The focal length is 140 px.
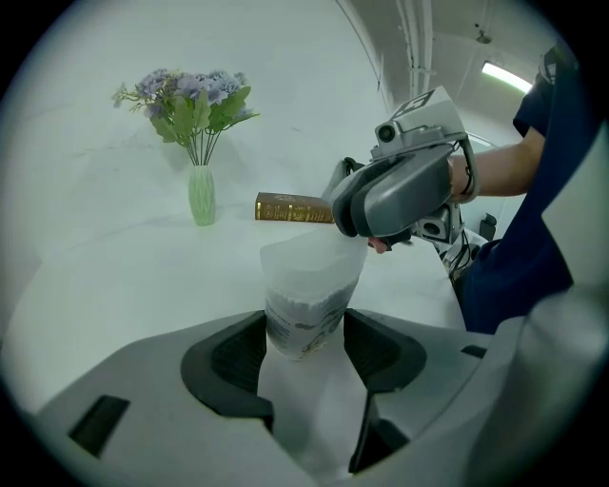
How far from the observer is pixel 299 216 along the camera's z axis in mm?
377

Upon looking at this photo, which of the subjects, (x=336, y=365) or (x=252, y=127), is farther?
(x=252, y=127)

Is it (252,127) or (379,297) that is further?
(252,127)

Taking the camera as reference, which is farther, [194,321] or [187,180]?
[187,180]

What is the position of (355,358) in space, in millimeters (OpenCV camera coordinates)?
(30, 71, 72)

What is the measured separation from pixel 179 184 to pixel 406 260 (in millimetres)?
584

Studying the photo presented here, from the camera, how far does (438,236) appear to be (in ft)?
0.383

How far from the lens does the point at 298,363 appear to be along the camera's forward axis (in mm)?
93

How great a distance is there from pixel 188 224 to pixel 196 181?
107mm

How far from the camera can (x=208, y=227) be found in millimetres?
278

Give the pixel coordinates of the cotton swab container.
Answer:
(309, 284)

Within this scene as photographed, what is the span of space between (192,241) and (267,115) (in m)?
0.489

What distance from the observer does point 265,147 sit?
0.458 m

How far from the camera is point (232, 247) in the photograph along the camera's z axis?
23.1 centimetres

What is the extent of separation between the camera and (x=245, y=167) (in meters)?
0.432

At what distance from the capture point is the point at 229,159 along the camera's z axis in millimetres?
376

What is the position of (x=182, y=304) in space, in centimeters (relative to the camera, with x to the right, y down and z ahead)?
(-13.3, 6.6, 11.8)

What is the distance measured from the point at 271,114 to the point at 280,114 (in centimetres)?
4.5
